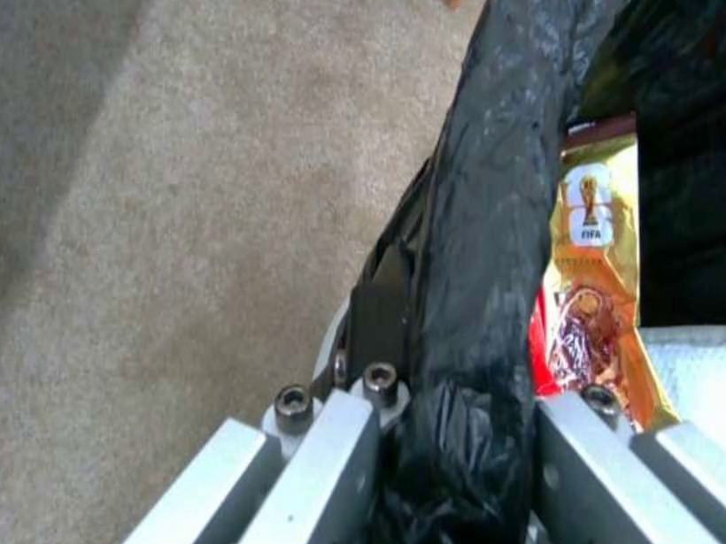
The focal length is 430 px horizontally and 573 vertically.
the point at [342, 93] camera distance ... 64.4 centimetres
the point at [297, 263] camera distance ... 54.2 centimetres
the point at [227, 203] camera distance ... 54.1 centimetres
the point at [305, 367] camera distance ... 50.5 centimetres
the point at [167, 133] camera distance ... 54.8 centimetres
the point at [187, 29] camera distance ... 60.3 centimetres
